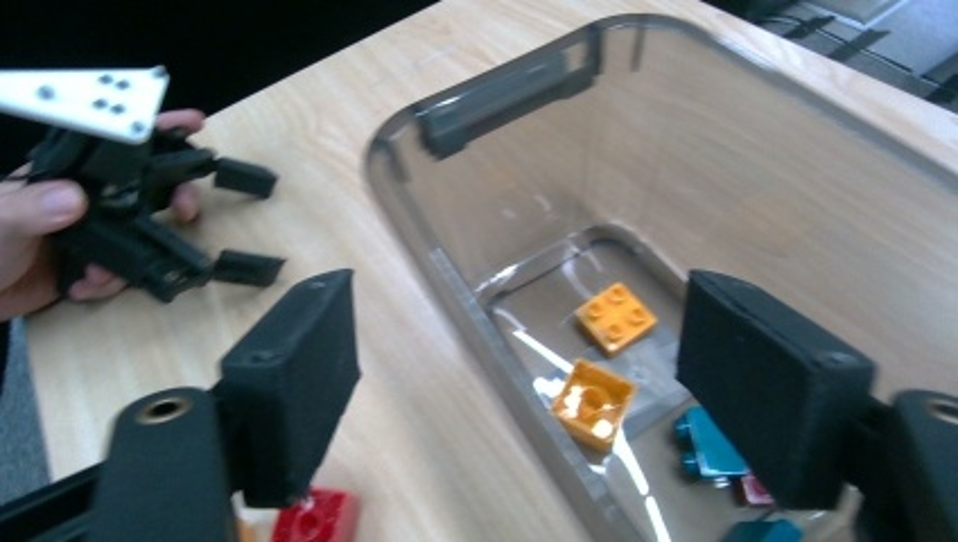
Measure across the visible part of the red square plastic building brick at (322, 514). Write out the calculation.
Physical size ~ 3.6 cm
Edges: (279, 514), (358, 514)
Size in pixels = 358 - 279 = 79 px
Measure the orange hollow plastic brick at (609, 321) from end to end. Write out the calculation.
Physical size ~ 3.4 cm
Edges: (593, 336), (638, 298)
Size in pixels = sqrt((638 - 593)**2 + (336 - 298)**2) = 59 px
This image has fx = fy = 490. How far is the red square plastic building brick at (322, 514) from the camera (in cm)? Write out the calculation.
Depth = focal length * physical size / size in pixels = 490 * 3.6 / 79 = 22.3 cm
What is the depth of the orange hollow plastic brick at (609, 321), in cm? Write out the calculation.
Depth = focal length * physical size / size in pixels = 490 * 3.4 / 59 = 28.2 cm
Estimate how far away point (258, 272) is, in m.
0.302
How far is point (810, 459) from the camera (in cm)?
7.0
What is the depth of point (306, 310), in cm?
7.9
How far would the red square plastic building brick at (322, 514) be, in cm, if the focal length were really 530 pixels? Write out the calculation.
Depth = focal length * physical size / size in pixels = 530 * 3.6 / 79 = 24.2 cm
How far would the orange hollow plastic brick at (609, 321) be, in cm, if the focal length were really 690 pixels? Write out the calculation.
Depth = focal length * physical size / size in pixels = 690 * 3.4 / 59 = 39.8 cm
